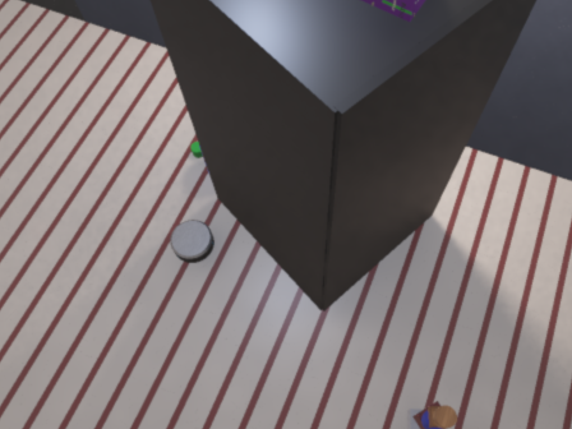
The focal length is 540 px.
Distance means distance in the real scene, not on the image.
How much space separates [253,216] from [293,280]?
0.172 m

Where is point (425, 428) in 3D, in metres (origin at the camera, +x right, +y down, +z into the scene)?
(0.230, 0.352, 0.886)

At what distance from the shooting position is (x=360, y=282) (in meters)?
1.087

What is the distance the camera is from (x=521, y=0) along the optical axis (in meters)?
0.577

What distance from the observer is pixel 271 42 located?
1.662 ft

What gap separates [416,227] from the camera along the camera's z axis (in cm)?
112.0

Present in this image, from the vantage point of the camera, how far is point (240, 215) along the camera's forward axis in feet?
3.590

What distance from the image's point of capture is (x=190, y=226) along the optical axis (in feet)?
3.663

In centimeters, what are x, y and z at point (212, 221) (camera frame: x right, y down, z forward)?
(-15.5, 1.5, 115.8)

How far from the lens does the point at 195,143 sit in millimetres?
1212

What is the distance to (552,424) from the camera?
0.960 meters

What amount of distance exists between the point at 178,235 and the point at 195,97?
1.264 feet

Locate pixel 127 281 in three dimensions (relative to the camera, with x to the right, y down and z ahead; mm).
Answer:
(-320, 135, 1109)

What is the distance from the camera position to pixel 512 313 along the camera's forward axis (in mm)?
1048
